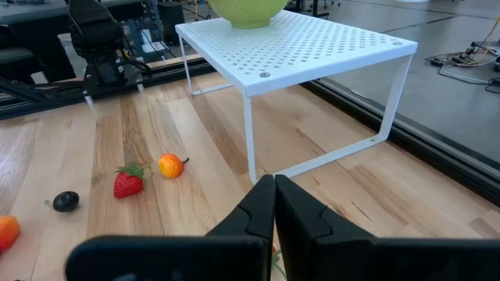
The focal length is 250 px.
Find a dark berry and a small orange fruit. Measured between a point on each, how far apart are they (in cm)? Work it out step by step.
Dark berry: pixel (65, 200), depth ≈ 28.8 cm
Small orange fruit: pixel (170, 165), depth ≈ 32.5 cm
Offset across the image ≈ 11.6 cm
Depth offset = 32.5 - 28.8 = 3.7 cm
Distance = √(offset across the image² + depth offset²) = √(11.6² + 3.7²) = 12.2 cm
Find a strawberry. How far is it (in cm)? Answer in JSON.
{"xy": [129, 182], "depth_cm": 30.2}
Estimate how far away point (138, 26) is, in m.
3.09
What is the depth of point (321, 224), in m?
0.06
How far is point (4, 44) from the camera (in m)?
0.66
